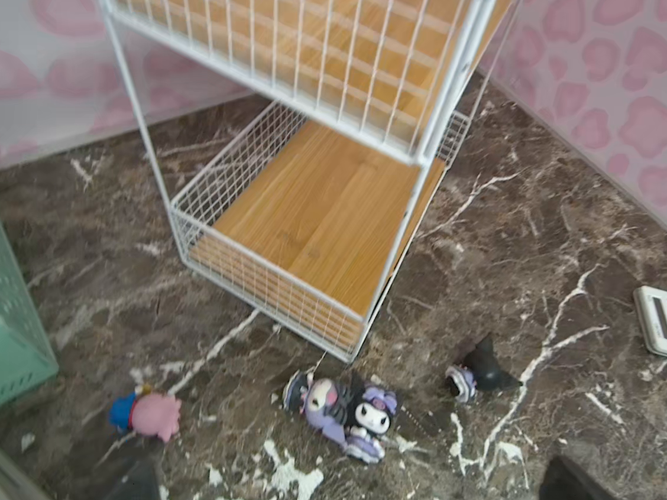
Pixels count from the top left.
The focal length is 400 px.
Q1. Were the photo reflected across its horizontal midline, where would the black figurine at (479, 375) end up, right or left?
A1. right

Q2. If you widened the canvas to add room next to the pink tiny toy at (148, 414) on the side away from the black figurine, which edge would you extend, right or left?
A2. left

